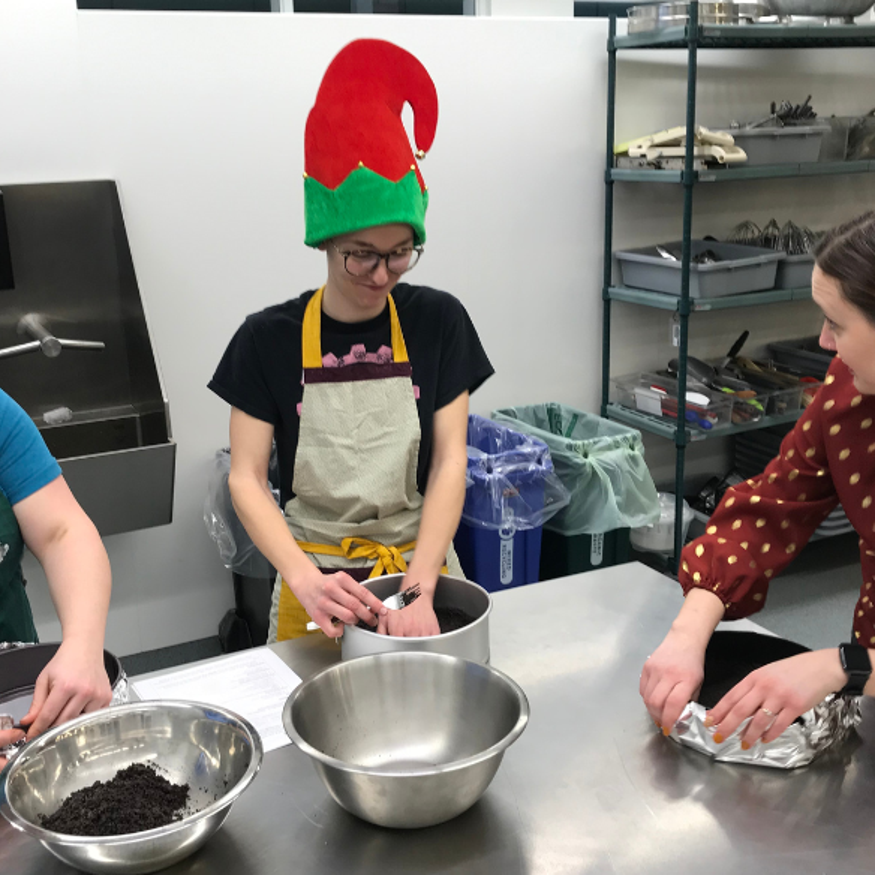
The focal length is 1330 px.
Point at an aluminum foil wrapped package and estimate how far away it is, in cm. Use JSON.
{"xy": [731, 673], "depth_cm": 185.1}
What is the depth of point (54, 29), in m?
3.277
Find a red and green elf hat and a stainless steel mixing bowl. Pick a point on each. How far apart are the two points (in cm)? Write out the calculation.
Red and green elf hat: at (367, 143), depth ≈ 204.3 cm
Stainless steel mixing bowl: at (406, 734), depth ≈ 175.9 cm
Offset across the image ≈ 84.8 cm
Depth offset = 204.3 - 175.9 = 28.4 cm
Straight-line distance = √(offset across the image² + depth offset²) = √(84.8² + 28.4²) = 89.4 cm
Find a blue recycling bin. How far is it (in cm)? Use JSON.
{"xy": [505, 505], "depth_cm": 346.8}
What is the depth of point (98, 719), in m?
1.702
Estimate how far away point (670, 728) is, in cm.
174.5
